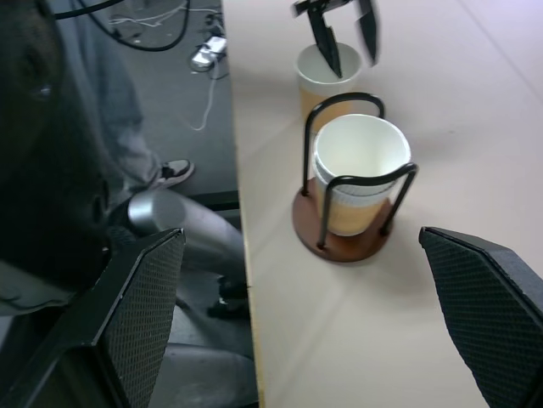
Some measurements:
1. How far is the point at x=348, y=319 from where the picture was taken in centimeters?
30.6 cm.
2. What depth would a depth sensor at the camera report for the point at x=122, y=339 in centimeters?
6.4 cm.
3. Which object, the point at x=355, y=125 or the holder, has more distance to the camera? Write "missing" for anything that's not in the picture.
The holder.
